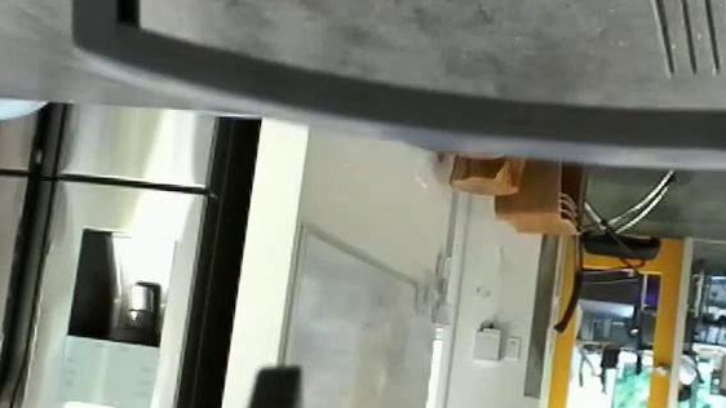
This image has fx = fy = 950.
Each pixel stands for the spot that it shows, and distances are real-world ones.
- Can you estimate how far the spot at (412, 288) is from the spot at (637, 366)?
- Around 105.7in.
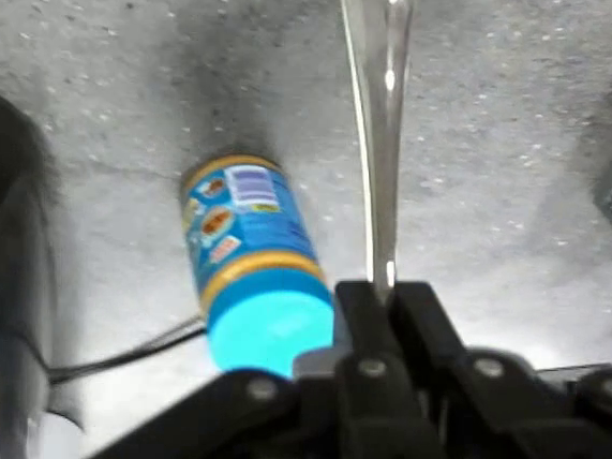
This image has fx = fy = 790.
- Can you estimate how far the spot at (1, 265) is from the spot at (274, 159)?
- Around 7.9in.
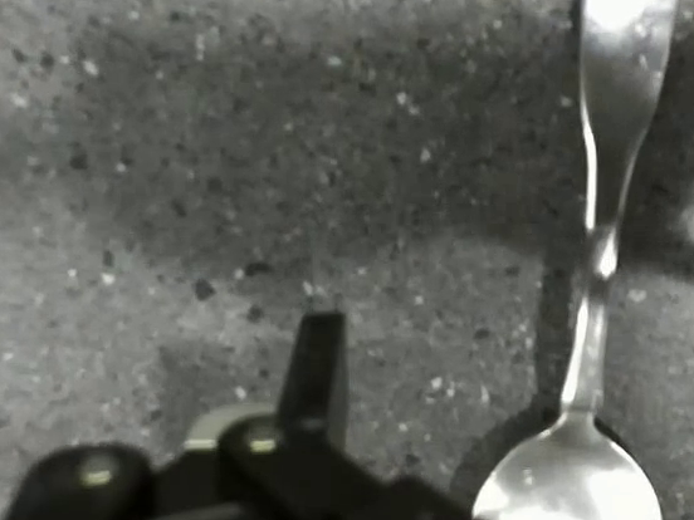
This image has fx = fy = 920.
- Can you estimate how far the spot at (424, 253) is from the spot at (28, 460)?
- Around 3.8in.
